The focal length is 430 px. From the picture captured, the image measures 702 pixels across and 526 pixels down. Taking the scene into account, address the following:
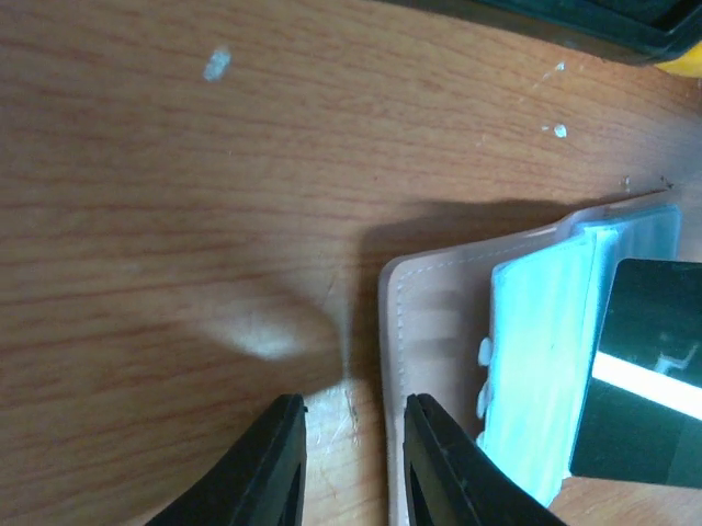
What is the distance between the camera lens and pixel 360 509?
0.382 feet

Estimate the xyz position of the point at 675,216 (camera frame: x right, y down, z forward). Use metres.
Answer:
(0.129, -0.019, 0.168)

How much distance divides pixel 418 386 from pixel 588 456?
77 millimetres

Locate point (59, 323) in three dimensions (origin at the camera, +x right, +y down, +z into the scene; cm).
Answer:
(-4.7, 1.0, 7.0)

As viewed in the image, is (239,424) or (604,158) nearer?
(239,424)

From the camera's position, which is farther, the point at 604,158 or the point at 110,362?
the point at 604,158

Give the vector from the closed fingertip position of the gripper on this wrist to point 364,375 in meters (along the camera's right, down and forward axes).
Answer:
(0.003, -0.007, 0.012)

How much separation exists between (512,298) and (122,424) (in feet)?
0.304

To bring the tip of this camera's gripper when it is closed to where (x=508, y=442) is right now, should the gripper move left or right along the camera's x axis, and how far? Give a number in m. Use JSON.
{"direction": "right", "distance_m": 0.045}

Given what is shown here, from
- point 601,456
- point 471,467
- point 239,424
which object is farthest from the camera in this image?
point 601,456

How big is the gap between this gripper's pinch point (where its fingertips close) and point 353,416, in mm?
14

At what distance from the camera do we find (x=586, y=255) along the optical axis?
0.130 m

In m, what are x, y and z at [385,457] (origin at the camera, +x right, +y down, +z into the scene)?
(0.010, 0.053, 0.118)

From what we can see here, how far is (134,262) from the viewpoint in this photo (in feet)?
0.243

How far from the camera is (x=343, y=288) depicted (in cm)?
9.9

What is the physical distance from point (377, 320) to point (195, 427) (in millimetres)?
47

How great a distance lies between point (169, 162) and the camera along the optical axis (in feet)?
0.243

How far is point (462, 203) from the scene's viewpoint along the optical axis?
11.4 cm

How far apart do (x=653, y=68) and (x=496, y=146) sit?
8.5cm

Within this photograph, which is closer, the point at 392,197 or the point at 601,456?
the point at 392,197

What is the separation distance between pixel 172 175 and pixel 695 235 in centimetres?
23.2

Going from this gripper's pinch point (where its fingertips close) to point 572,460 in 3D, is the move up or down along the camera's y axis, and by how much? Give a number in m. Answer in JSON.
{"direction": "down", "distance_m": 0.032}

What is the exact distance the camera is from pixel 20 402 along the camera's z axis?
6.9 centimetres

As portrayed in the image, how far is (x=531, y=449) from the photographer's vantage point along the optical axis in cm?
13.2

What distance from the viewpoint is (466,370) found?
122 millimetres

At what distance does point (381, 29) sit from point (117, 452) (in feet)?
0.325

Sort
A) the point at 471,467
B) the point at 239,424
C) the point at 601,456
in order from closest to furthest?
the point at 471,467 → the point at 239,424 → the point at 601,456
